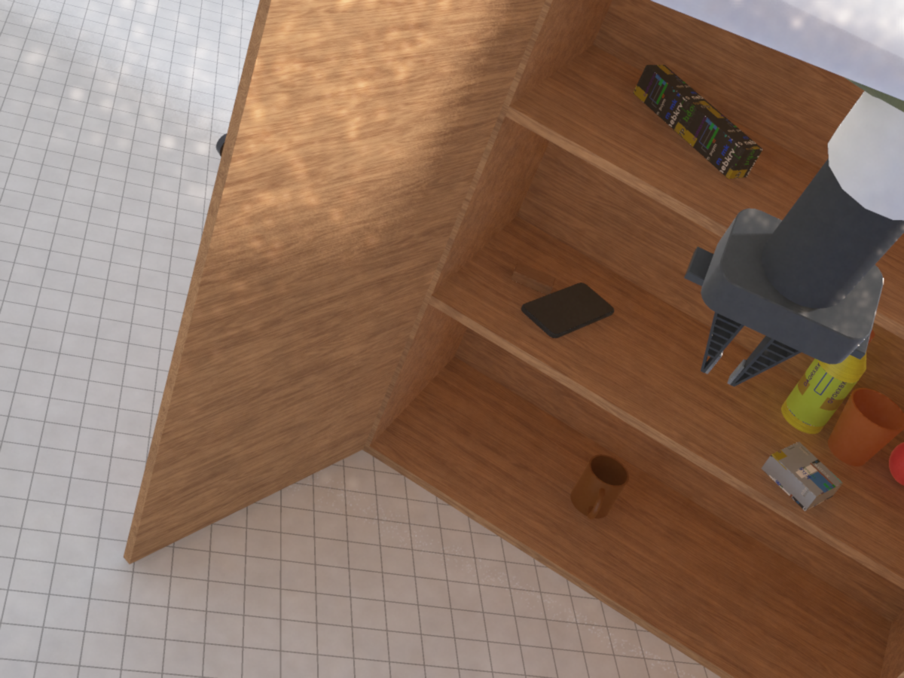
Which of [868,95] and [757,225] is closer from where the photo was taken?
[868,95]

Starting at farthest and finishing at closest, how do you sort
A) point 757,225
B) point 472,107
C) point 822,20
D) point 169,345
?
point 169,345
point 472,107
point 757,225
point 822,20

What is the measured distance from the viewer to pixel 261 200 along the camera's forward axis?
119.6 centimetres

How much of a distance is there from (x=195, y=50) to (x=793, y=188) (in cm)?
152.0

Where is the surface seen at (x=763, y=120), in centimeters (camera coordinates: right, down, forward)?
(42.9, -30.0, 160.0)

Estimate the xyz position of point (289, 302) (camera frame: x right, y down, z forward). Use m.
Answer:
(-0.191, -0.043, 1.364)

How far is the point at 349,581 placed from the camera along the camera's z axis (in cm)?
159.6

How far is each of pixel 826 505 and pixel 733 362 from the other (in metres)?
0.275

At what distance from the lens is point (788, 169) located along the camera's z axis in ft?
5.098

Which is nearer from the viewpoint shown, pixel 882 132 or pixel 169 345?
pixel 882 132

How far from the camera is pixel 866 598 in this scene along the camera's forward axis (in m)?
1.878

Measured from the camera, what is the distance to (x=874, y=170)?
45.6 cm

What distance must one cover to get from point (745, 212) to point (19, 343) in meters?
1.407

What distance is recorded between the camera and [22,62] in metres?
2.299

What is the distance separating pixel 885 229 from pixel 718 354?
15.0 centimetres

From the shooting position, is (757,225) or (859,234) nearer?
(859,234)

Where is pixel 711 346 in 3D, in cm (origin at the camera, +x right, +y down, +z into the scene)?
(13.7, 0.4, 61.5)

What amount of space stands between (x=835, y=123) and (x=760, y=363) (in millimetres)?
1059

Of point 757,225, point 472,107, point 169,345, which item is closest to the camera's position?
point 757,225

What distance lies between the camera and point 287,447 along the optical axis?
5.258 ft

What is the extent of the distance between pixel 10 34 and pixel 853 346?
2210 mm

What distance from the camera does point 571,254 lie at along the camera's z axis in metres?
1.808

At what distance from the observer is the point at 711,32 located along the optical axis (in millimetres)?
1577
